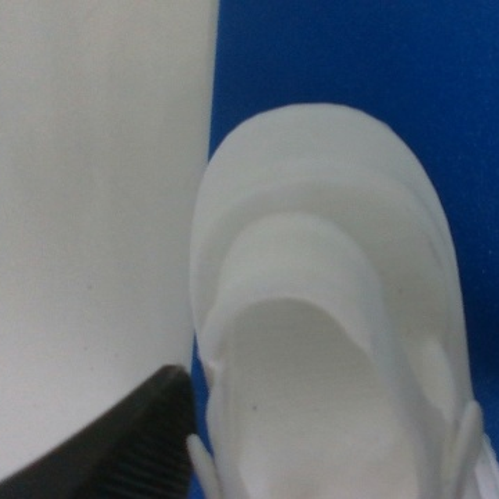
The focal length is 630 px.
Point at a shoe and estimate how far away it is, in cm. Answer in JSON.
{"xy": [344, 413], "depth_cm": 12.4}
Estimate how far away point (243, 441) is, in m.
0.125
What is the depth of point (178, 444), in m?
0.109
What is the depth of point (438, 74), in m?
0.122
